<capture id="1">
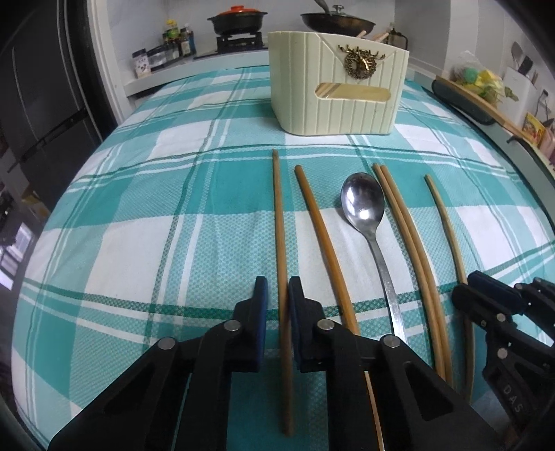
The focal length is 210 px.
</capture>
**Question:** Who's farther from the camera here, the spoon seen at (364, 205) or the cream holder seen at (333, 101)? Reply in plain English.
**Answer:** I think the cream holder.

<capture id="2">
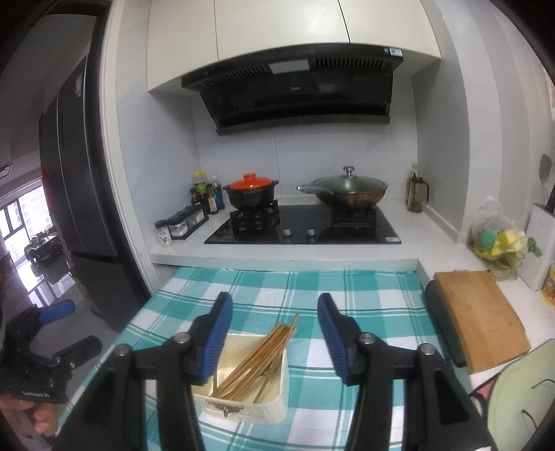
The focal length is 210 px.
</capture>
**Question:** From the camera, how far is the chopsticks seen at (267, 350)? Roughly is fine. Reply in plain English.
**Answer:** Estimated at 305 mm.

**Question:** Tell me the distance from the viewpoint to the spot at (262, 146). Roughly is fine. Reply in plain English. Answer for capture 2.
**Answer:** That's 1066 mm.

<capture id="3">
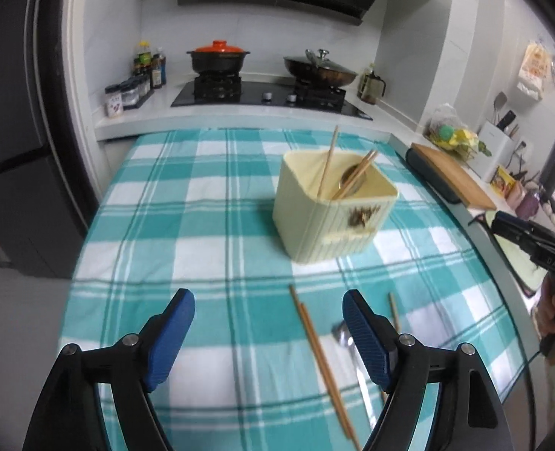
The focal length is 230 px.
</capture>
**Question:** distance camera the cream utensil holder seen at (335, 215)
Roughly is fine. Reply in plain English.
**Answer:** Roughly 284 mm from the viewpoint.

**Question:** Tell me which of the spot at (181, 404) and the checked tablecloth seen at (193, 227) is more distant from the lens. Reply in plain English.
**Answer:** The checked tablecloth seen at (193, 227) is further.

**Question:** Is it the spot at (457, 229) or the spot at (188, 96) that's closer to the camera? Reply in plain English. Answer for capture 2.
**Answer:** The spot at (457, 229) is the nearer one.

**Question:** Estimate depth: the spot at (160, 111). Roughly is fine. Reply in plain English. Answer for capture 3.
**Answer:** It's about 595 mm away.

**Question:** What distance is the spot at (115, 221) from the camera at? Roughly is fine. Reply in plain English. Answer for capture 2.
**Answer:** 682 mm from the camera.

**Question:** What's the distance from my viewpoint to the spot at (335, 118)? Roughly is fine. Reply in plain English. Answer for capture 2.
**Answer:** I'd say 858 mm.

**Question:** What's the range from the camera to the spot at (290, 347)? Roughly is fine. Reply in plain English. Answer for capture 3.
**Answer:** Estimated at 258 mm.

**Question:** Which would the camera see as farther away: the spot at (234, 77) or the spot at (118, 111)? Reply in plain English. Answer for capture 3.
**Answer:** The spot at (234, 77), by depth.

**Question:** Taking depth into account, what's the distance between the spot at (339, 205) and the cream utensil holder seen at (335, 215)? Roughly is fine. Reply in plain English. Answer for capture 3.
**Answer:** The distance is about 18 mm.

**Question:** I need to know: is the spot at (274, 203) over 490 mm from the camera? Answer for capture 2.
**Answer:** yep

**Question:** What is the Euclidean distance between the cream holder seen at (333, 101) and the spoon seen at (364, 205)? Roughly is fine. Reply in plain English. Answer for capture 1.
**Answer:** My estimate is 133 mm.

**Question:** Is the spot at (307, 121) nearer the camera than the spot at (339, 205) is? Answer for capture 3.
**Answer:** nope

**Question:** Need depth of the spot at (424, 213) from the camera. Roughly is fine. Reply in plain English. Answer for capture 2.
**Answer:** Approximately 844 mm.

